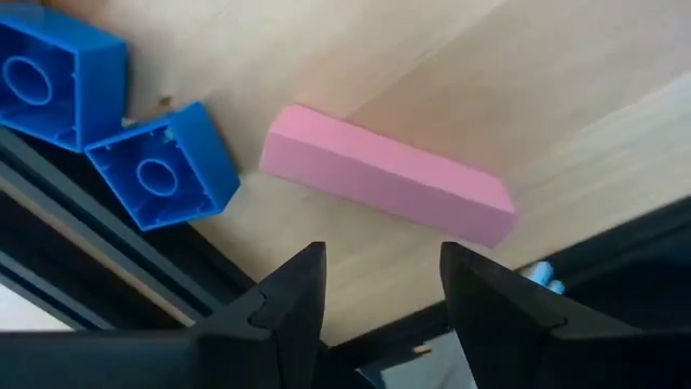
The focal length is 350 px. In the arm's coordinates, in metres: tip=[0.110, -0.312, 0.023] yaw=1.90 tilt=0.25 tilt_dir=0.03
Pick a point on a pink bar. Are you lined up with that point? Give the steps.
Pink bar: at (385, 186)
Going straight down, the gripper lands at: (380, 210)
Offset right in the image ~ 0.000 m
Offset up in the image ~ 0.023 m
Image right, in the arm's axes = (cos(yaw), sin(yaw)) = (cos(1.90), sin(1.90)) = (-0.323, 0.946)
Image up, in the arm's axes = (-sin(yaw), cos(yaw)) = (-0.946, -0.323)
Move = offset right * image right + offset up * image up = 0.000 * (-0.323, 0.946) + 0.023 * (-0.946, -0.323) = (-0.022, -0.007) m
New position = tip + move = (0.110, -0.312) + (-0.022, -0.007) = (0.088, -0.319) m
Distance to move = sqrt((-0.022)**2 + (-0.007)**2) = 0.023 m
Lined up (within 0.02 m)? 0.023 >= 0.02, so no
